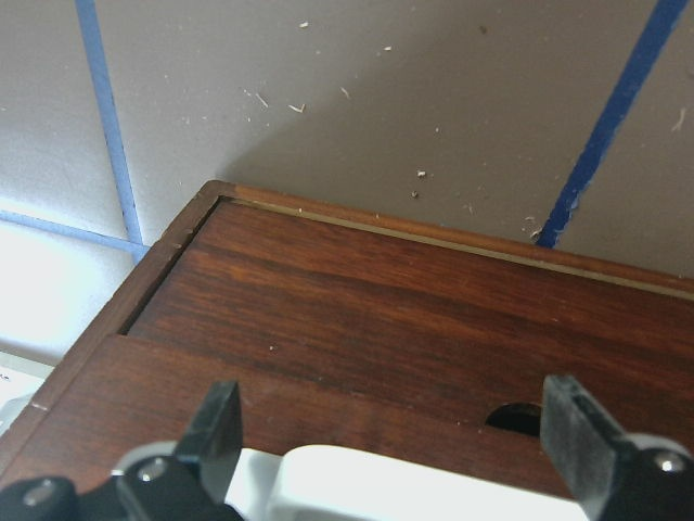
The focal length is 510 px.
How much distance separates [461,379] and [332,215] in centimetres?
10.7

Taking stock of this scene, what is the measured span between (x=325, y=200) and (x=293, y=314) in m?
0.080

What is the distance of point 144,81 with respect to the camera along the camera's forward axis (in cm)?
24.9

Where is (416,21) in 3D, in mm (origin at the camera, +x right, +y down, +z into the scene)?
(25, -95, 203)

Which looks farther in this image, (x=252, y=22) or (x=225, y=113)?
(x=225, y=113)

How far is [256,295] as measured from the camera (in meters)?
0.220

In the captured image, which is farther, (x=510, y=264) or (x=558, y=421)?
(x=510, y=264)

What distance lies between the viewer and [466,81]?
214 mm

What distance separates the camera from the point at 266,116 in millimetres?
247

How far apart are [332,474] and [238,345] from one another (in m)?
0.064

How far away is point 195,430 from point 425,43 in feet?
0.560

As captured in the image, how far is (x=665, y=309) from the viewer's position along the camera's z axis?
240mm

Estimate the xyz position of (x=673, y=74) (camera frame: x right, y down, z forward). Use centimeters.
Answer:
(12.3, -7.1, 19.5)

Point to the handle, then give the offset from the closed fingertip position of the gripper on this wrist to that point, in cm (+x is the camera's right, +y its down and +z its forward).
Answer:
(369, 478), offset (-0.7, 3.3, 0.6)

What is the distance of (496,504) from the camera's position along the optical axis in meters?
0.161

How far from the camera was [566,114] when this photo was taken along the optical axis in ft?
0.702

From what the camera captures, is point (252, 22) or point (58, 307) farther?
point (58, 307)

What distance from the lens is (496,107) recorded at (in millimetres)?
219
